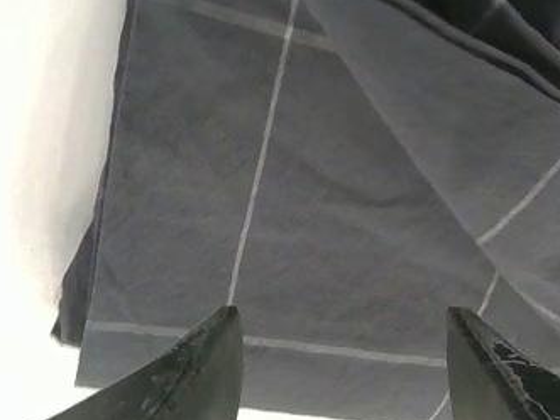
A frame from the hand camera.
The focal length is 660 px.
Measured at the fingertips, my distance to the cloth seen at (483, 171) is 6.6 cm.
